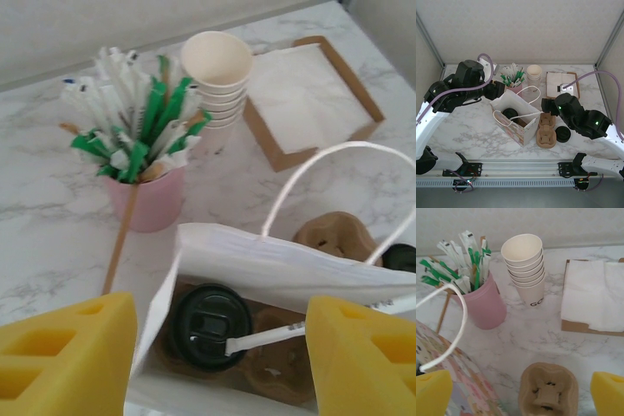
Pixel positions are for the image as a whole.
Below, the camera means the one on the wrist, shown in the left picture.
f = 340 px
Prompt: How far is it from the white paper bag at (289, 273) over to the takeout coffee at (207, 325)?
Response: 106 mm

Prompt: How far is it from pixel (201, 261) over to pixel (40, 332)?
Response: 236 mm

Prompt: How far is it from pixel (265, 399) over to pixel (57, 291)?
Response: 300 mm

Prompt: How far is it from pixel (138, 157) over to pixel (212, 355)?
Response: 204 mm

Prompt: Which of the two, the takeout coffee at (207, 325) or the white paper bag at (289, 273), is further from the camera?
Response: The farther one is the takeout coffee.

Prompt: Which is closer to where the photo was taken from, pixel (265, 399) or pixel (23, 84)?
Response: The nearer one is pixel (265, 399).

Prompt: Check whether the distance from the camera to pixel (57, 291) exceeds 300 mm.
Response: Yes.

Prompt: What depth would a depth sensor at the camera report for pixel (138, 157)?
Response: Approximately 306 mm.

